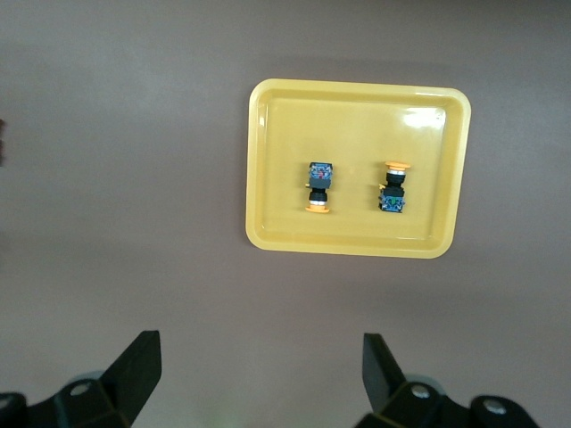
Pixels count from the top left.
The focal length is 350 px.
- Where along the depth axis is the yellow tray @ (357, 124), counting from the camera? A rough figure will do. Reply in plain English.
- The camera is 548 mm from the yellow tray @ (357, 124).
- Can you see whether the spot at (459, 388) or the spot at (476, 95) is farther from the camera? Reply in plain English.
- The spot at (459, 388) is more distant.
- Depth to the spot at (227, 112), please. A rough figure will do. Reply in plain English.
- 548 mm, roughly.
- Along the optical axis, what's the offset from the spot at (45, 405) to the spot at (325, 342)? A rough figure will do. Reply in plain English.
- The gap is 510 mm.
- How far into the scene is the spot at (318, 210), counting from the camera? A rough figure will do. Reply in plain English.
- Maybe 546 mm.
- I'm wondering how far the spot at (227, 112) is from the yellow tray @ (357, 124). A rough figure will do. Reply in plain English.
- It's about 206 mm.
